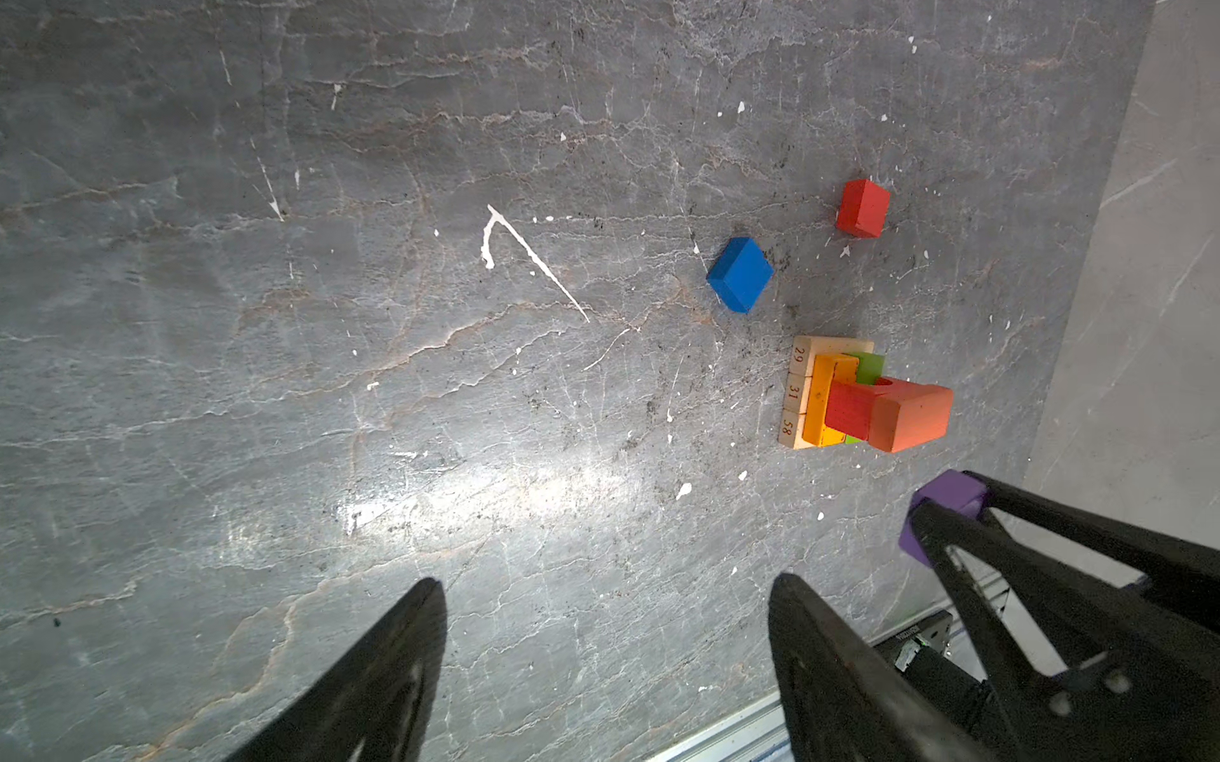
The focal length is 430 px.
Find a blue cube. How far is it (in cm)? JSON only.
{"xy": [739, 276], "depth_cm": 24.4}
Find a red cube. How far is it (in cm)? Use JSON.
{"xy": [866, 199], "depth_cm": 28.5}
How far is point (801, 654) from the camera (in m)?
0.074
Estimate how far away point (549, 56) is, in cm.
18.7
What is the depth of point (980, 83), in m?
0.353
